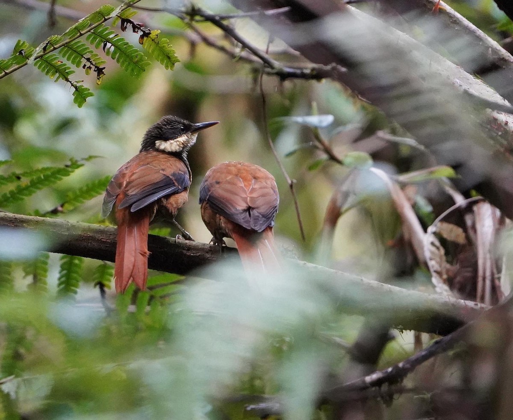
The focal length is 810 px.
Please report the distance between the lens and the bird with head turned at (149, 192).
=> 66.6 centimetres
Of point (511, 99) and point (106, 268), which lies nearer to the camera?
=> point (511, 99)
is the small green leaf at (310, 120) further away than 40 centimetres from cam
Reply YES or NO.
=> YES
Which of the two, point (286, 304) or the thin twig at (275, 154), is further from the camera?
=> the thin twig at (275, 154)
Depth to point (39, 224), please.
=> 58.2 centimetres
